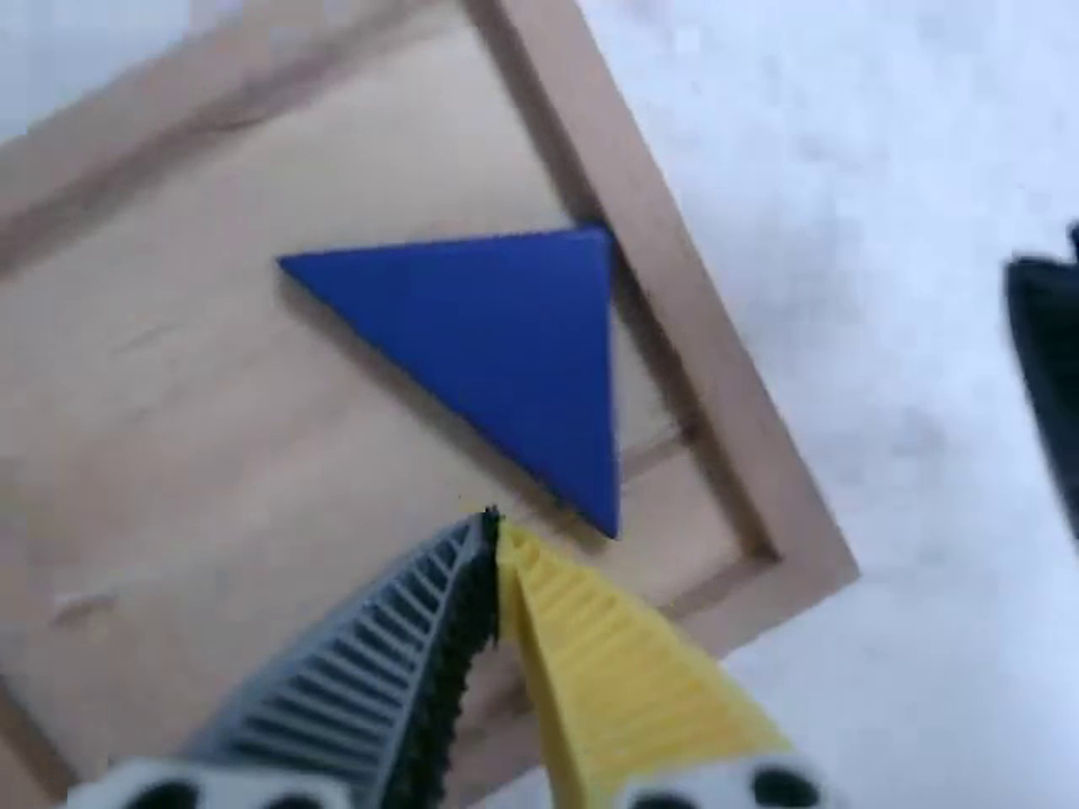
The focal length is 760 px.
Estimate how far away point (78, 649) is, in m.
0.124
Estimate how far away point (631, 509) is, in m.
0.127
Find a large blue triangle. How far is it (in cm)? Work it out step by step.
Location: (496, 321)
Edge pixels: (444, 401), (586, 228)
Size in pixels = √((586 - 444)² + (401 - 228)²) = 224 px
True size ≈ 3.4 cm
Depth = focal length × true size / size in pixels = 760 × 3.4 / 224 = 11.5 cm
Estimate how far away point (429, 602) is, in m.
0.104
